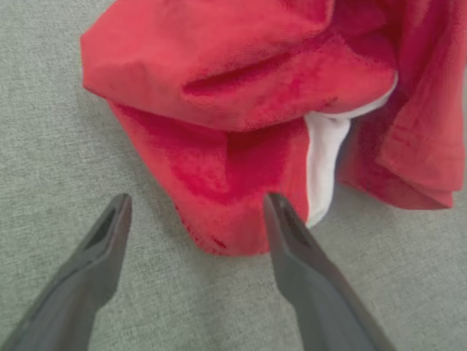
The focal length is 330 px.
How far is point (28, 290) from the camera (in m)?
0.119
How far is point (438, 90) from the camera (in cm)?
11.1
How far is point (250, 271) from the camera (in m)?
0.145
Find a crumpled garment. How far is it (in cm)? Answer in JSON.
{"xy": [247, 58], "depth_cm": 9.5}
